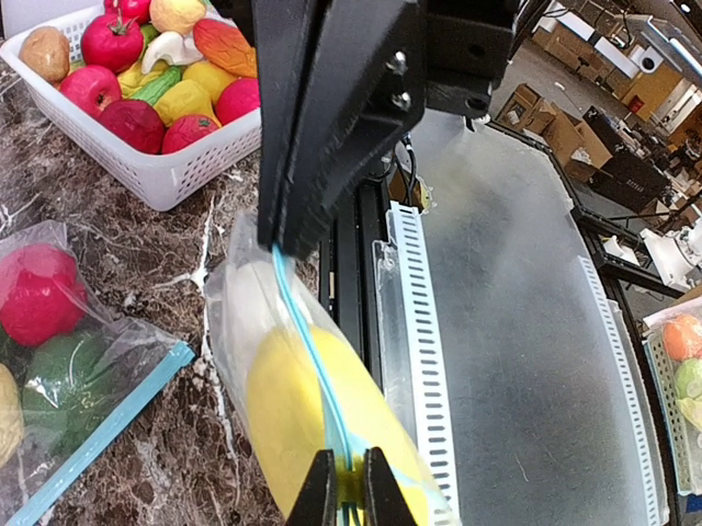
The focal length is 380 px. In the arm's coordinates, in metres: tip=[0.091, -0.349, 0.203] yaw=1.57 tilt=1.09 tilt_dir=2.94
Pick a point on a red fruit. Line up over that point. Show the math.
Red fruit: pixel (42, 289)
Spot straight below the gripper: (350, 463)
Offset right in the image ≈ -0.167 m
Offset up in the image ≈ 0.090 m
Image right, in the arm's axes = (cos(yaw), sin(yaw)) = (cos(1.57), sin(1.57)) = (0.001, 1.000)
Image up, in the arm's axes = (-sin(yaw), cos(yaw)) = (-1.000, 0.001)
Move = offset right · image right + offset up · image up = -0.167 · (0.001, 1.000) + 0.090 · (-1.000, 0.001) = (-0.090, -0.167) m
Goal = tip + move = (0.091, -0.349) + (-0.090, -0.167) = (0.001, -0.516) m
Distance to move = √((-0.090)² + (-0.167)²) = 0.190 m
Lined up before moving (within 0.02 m)? 0.190 ≥ 0.02, so no
